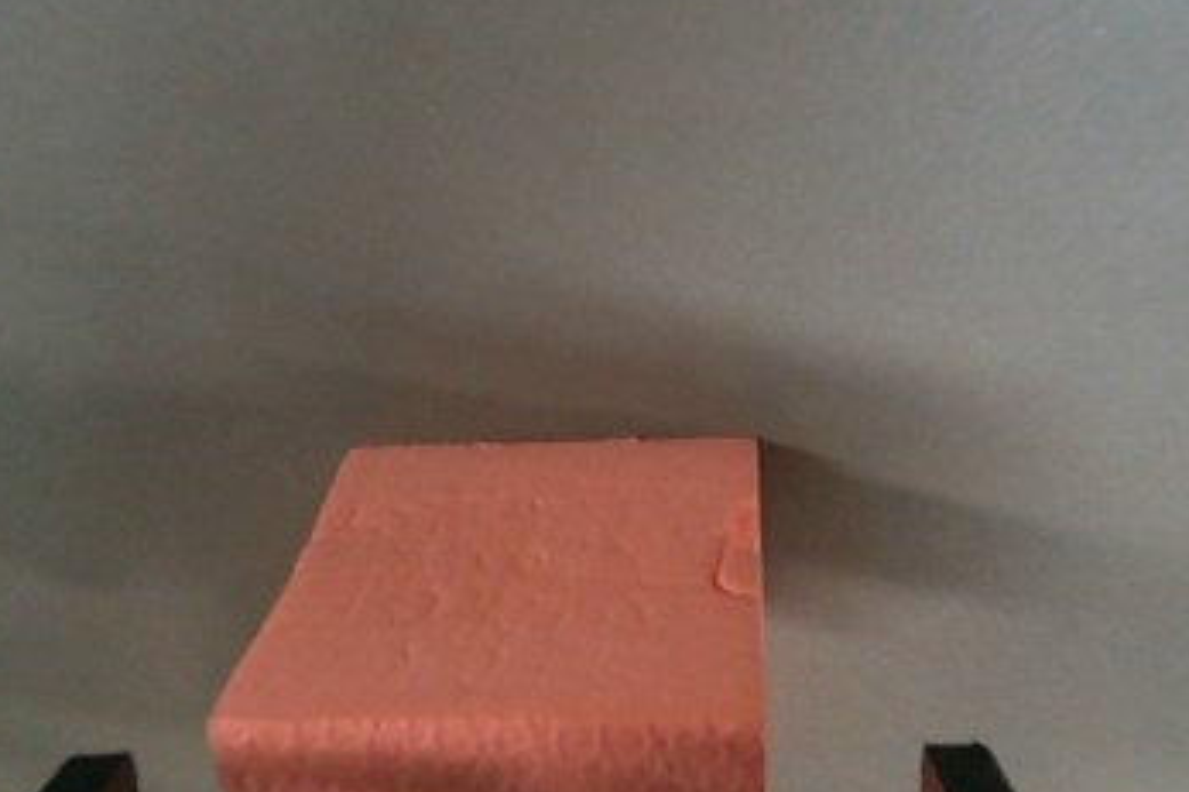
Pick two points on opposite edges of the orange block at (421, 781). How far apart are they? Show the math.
True span ≈ 5.8 cm
Edges: (225, 788), (767, 770)
Span in pixels = √((767 − 225)² + (788 − 770)²) = 542 px
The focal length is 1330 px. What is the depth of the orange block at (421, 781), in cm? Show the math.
Distance = focal length × true span ÷ span in pixels = 1330 × 5.8 ÷ 542 = 14.2 cm
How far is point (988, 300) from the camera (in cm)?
17.8
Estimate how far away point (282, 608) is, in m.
0.16
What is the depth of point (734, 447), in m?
0.19
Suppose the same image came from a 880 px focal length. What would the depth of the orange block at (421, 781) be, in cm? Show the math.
Distance = focal length × true span ÷ span in pixels = 880 × 5.8 ÷ 542 = 9.4 cm
